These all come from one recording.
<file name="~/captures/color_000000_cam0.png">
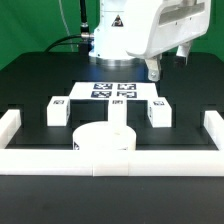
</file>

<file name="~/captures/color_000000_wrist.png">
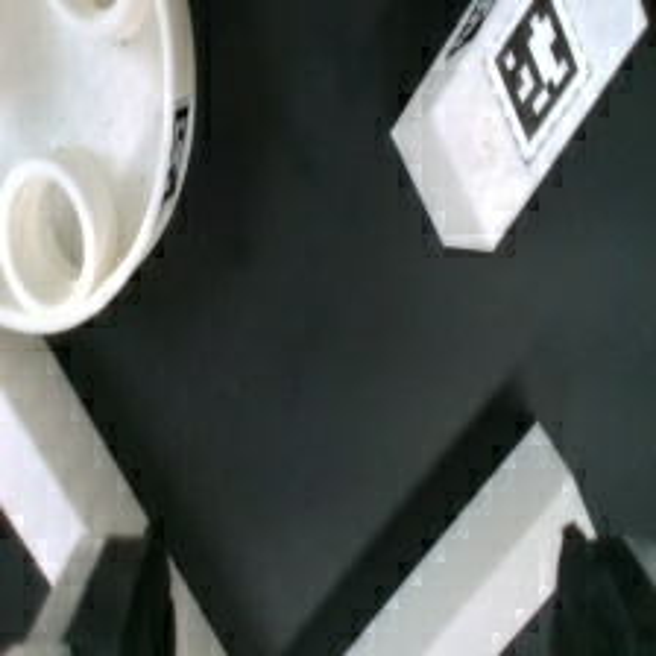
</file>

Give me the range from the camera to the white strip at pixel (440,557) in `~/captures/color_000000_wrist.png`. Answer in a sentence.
Judging by eye, the white strip at pixel (440,557) in `~/captures/color_000000_wrist.png` is 20.7 centimeters from the camera.
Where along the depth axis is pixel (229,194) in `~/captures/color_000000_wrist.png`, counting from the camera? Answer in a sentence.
Pixel (229,194) in `~/captures/color_000000_wrist.png` is at a depth of 18.4 centimeters.
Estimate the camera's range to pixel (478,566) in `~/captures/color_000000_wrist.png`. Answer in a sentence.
Pixel (478,566) in `~/captures/color_000000_wrist.png` appears at a camera distance of 18.9 centimeters.
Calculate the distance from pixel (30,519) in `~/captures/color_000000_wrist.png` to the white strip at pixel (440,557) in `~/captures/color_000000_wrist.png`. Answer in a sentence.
Pixel (30,519) in `~/captures/color_000000_wrist.png` and the white strip at pixel (440,557) in `~/captures/color_000000_wrist.png` sit about 16.5 centimeters from each other.
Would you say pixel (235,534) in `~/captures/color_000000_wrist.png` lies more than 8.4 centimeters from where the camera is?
yes
